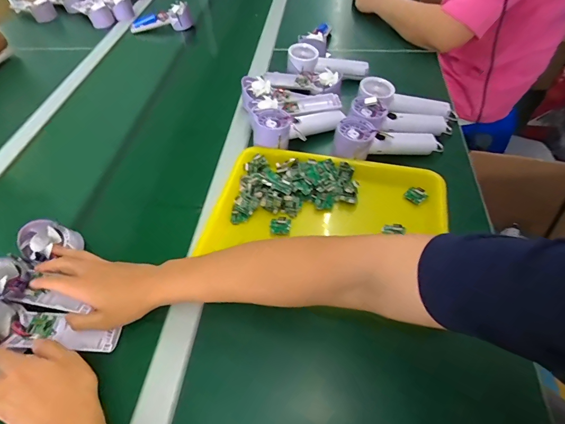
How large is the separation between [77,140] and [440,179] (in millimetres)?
905

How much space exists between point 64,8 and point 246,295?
116.3 cm

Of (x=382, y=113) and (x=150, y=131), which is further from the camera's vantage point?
(x=150, y=131)

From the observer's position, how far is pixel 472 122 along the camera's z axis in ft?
3.313

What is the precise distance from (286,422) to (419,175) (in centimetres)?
42.5

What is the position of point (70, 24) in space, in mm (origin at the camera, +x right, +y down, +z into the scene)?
(-652, -577, 1024)

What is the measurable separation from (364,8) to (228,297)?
0.859m

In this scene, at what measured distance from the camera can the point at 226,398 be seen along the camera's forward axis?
0.484 m

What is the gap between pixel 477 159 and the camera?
0.985 metres

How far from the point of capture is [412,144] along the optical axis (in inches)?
22.68

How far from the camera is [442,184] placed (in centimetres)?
51.0

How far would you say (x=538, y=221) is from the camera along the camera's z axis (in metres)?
1.076

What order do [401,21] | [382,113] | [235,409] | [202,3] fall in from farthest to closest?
[202,3]
[401,21]
[382,113]
[235,409]

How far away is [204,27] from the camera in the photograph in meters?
1.506

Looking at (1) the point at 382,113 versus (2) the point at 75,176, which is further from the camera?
(2) the point at 75,176

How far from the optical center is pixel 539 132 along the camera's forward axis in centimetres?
152.3

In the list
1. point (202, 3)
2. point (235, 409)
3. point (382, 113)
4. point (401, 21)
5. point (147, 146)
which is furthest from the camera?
point (202, 3)

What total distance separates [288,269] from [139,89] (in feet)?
2.613

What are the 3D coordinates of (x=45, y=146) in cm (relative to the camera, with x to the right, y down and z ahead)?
(-62.5, -17.4, 87.9)

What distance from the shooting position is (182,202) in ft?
3.154

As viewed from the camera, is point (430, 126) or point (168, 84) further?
point (168, 84)

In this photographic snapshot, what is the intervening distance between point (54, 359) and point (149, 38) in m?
0.849

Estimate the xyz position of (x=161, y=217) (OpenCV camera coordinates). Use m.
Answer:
(-0.348, 0.014, 0.960)
